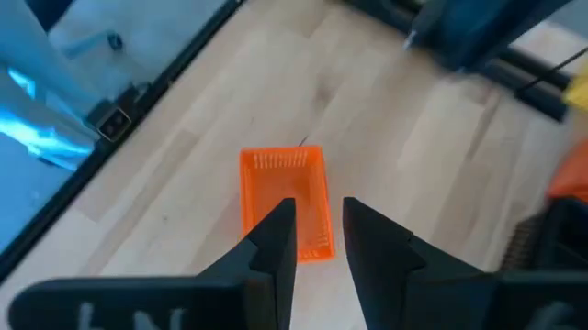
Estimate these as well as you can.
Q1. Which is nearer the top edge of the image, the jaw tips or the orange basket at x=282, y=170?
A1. The orange basket at x=282, y=170.

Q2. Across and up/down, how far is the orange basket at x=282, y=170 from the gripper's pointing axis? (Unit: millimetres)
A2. left: 26, down: 112

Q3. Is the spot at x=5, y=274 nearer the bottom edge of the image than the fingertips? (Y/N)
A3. Y.

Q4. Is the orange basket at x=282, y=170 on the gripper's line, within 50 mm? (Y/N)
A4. N.

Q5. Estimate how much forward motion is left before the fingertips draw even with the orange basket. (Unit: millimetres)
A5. 321

